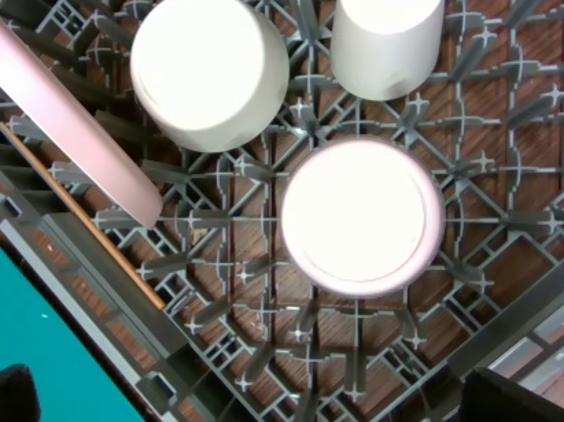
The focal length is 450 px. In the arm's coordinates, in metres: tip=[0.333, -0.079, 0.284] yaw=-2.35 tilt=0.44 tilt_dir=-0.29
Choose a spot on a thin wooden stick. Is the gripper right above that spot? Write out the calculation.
Thin wooden stick: at (18, 143)
Where the gripper would land: (315, 269)
Offset right in the image ≈ -0.290 m
Offset up in the image ≈ 0.102 m
Image right, in the arm's axes = (cos(yaw), sin(yaw)) = (cos(-2.35), sin(-2.35)) = (-0.703, -0.711)
Image up, in the arm's axes = (-sin(yaw), cos(yaw)) = (0.711, -0.703)
Move = offset right * image right + offset up * image up = -0.290 * (-0.703, -0.711) + 0.102 * (0.711, -0.703) = (0.276, 0.134) m
New position = tip + move = (0.333, -0.079) + (0.276, 0.134) = (0.609, 0.055) m
Distance to move = sqrt(0.276^2 + 0.134^2) = 0.307 m
Lined up (within 0.02 m)? 0.307 >= 0.02, so no
